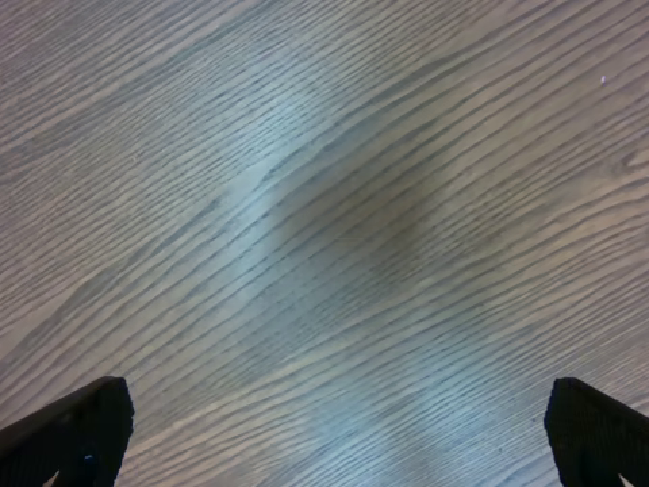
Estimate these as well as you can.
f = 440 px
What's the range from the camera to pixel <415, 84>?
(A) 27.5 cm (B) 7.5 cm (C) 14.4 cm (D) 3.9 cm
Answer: A
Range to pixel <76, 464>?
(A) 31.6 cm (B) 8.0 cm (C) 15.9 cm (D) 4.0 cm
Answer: B
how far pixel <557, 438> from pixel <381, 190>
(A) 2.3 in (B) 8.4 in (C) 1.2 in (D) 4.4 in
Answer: B
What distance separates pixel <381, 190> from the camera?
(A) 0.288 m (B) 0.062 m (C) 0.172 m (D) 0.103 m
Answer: A
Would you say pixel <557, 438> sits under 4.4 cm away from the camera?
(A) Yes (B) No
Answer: B
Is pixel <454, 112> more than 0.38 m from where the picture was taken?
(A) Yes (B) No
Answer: B
